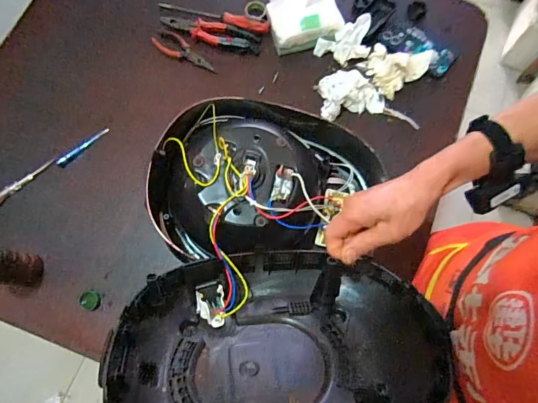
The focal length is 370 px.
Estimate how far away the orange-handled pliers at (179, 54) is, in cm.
75.8
